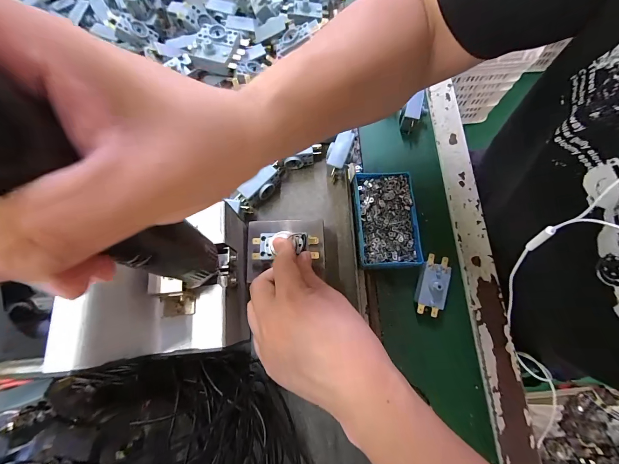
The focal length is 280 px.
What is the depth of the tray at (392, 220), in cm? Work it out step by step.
Edges: (381, 173), (392, 267)
Actual span ≈ 11.4 cm
Span in pixels = √((392 − 381)² + (267 − 173)²) = 95 px
Distance from the camera = focal length × actual span / span in pixels = 280 × 11.4 / 95 = 33.6 cm
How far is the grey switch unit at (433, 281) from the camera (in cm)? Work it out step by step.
Edges: (445, 256), (431, 317)
Actual span ≈ 6.9 cm
Span in pixels = √((445 − 431)² + (317 − 256)²) = 63 px
Distance from the camera = focal length × actual span / span in pixels = 280 × 6.9 / 63 = 30.7 cm
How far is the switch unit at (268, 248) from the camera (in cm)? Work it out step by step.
Edges: (251, 243), (318, 242)
Actual span ≈ 6.5 cm
Span in pixels = √((318 − 251)² + (243 − 242)²) = 67 px
Distance from the camera = focal length × actual span / span in pixels = 280 × 6.5 / 67 = 27.2 cm
